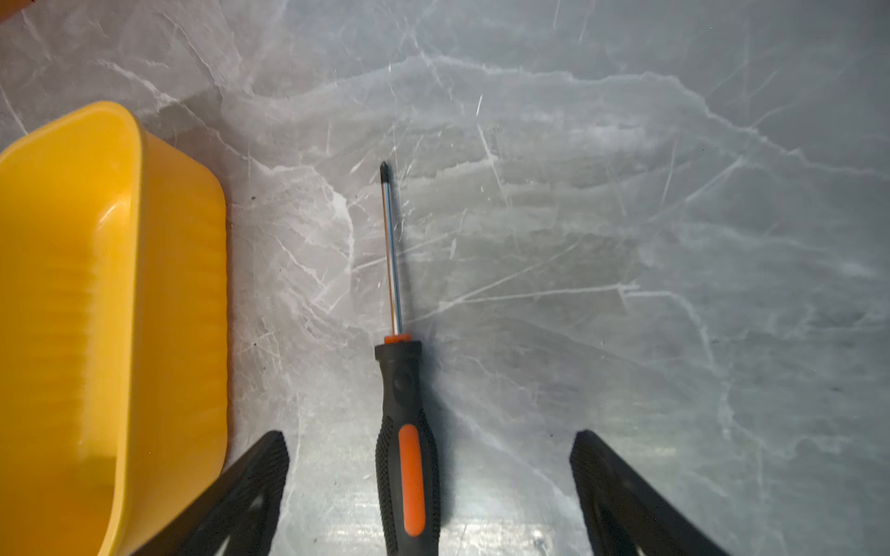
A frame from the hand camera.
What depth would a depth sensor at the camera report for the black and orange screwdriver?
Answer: Approx. 5.5 inches.
